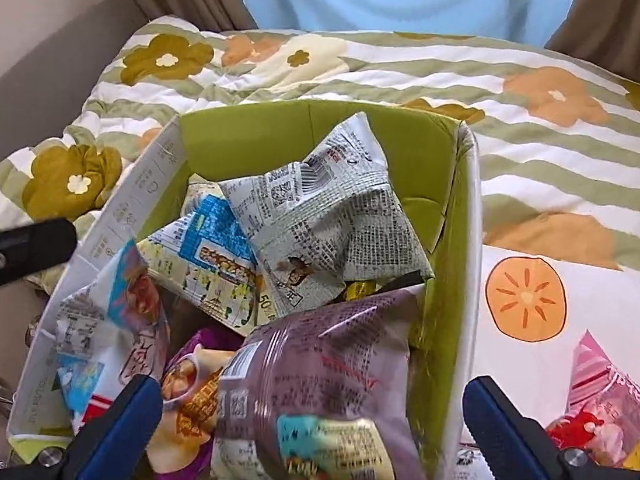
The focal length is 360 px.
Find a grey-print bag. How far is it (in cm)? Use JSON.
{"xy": [332, 224], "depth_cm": 19.9}
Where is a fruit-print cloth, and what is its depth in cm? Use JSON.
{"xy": [600, 306], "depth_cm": 24.7}
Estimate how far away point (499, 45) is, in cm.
76.0
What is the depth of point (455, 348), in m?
0.153
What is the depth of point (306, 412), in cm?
13.3
